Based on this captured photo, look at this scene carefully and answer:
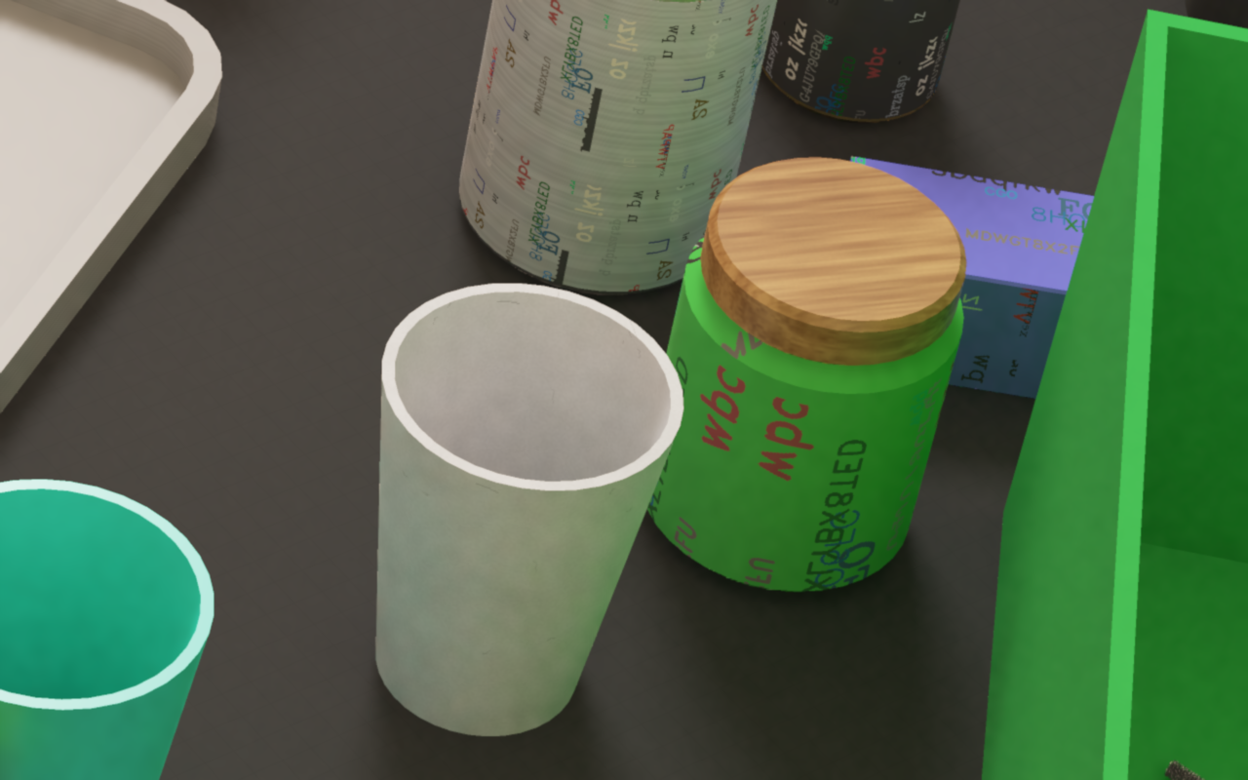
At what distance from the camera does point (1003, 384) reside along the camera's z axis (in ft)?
4.816

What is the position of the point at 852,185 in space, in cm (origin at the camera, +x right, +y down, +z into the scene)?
(5.8, -5.2, 137.5)

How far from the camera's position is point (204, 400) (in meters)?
1.418

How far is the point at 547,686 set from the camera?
1.336m

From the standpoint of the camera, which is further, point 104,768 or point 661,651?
point 661,651

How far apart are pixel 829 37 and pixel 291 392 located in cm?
20.2

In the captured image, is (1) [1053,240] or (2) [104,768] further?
(1) [1053,240]

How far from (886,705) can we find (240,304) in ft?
0.690

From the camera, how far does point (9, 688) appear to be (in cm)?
128.7

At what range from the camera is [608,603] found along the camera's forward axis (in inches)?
52.63

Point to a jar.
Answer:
(809, 373)

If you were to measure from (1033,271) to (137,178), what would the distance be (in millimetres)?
240

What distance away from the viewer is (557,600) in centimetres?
130.8

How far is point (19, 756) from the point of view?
1.217 meters

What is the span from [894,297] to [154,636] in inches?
8.26

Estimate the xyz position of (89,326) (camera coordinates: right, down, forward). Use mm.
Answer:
(-141, -17, 1432)

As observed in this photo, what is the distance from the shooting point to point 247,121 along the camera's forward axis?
1504 millimetres

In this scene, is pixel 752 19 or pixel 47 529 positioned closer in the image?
pixel 47 529
